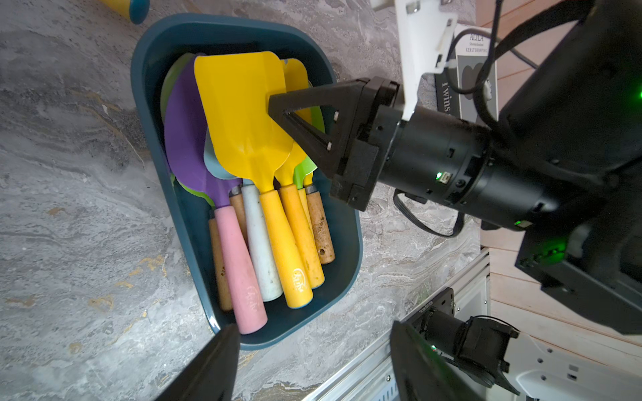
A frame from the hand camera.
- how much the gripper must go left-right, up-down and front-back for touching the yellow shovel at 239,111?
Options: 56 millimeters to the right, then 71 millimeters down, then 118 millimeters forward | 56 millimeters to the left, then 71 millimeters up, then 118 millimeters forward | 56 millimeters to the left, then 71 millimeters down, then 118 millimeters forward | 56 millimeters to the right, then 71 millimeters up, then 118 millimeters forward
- 56 millimeters to the left, then 71 millimeters up, then 118 millimeters forward
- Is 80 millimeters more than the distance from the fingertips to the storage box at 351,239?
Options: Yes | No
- No
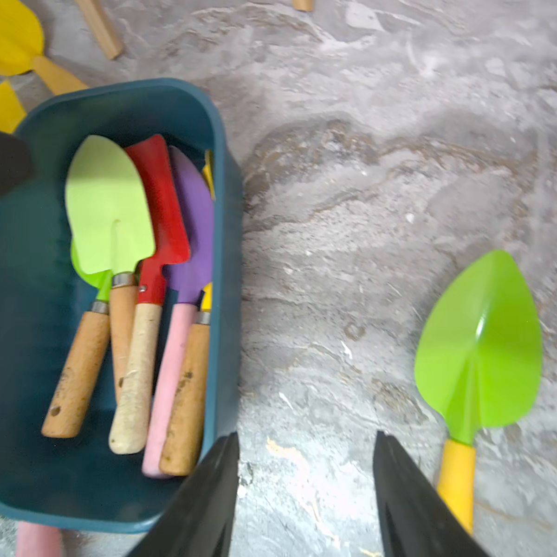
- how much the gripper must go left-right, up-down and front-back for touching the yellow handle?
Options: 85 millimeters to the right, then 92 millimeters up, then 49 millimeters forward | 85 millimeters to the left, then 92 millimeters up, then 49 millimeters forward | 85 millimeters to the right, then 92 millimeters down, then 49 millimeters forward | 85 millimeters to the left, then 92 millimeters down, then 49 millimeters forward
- 85 millimeters to the right, then 92 millimeters down, then 49 millimeters forward
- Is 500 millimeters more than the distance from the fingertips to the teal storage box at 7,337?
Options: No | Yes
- Yes
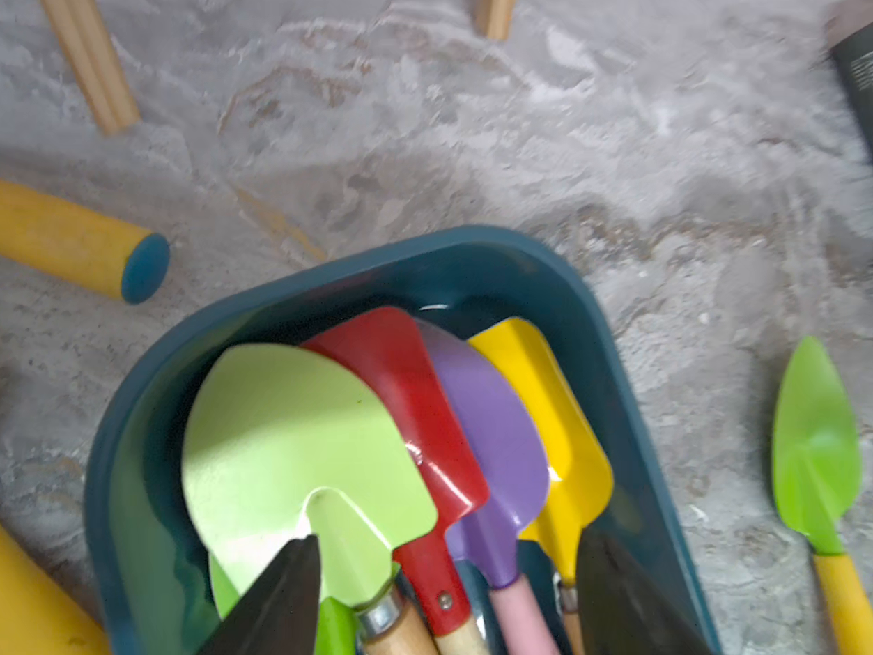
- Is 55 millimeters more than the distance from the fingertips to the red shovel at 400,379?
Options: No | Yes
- No
